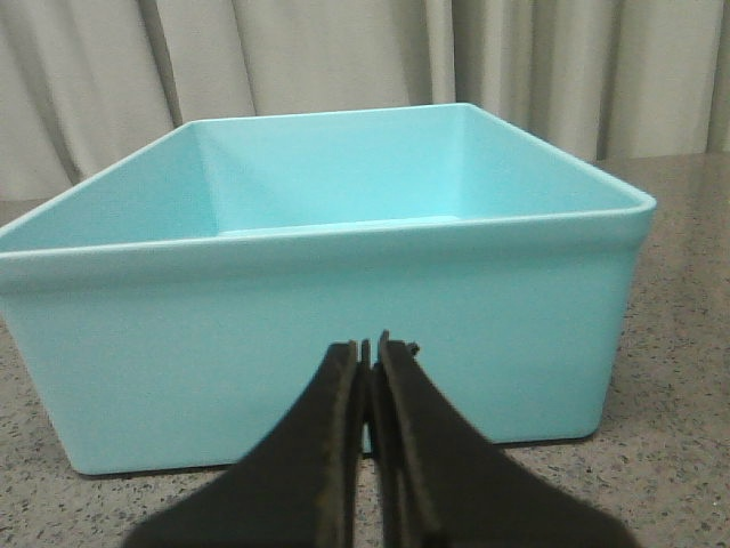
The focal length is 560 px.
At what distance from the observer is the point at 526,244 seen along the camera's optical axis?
18.9 centimetres

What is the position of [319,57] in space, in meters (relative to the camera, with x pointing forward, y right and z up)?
(0.636, -0.052, 0.216)

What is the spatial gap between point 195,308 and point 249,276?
23 mm

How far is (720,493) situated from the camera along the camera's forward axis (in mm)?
202

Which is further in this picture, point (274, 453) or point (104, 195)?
point (104, 195)

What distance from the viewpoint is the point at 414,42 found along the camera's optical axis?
64.9cm

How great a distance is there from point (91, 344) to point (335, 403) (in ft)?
0.467

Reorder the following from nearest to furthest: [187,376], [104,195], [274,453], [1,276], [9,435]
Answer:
[274,453] < [1,276] < [187,376] < [9,435] < [104,195]

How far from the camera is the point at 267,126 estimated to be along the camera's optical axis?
0.474 metres

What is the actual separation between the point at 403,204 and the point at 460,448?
0.430 metres

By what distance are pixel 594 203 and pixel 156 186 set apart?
274mm

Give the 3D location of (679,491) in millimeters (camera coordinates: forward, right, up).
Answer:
(204, 113, -88)

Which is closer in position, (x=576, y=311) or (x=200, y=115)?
(x=576, y=311)

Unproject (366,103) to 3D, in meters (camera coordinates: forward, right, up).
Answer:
(0.650, 0.001, 0.169)

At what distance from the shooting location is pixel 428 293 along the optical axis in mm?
196

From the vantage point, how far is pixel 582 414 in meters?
0.224

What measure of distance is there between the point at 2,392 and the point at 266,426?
6.53 inches

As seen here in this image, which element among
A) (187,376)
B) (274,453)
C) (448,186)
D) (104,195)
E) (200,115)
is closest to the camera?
(274,453)

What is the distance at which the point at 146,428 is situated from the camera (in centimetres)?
21.8

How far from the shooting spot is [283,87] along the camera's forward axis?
2.134 ft

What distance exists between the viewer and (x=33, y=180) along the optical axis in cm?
66.9

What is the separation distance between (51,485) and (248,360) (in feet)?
0.335

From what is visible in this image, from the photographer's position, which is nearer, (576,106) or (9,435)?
(9,435)
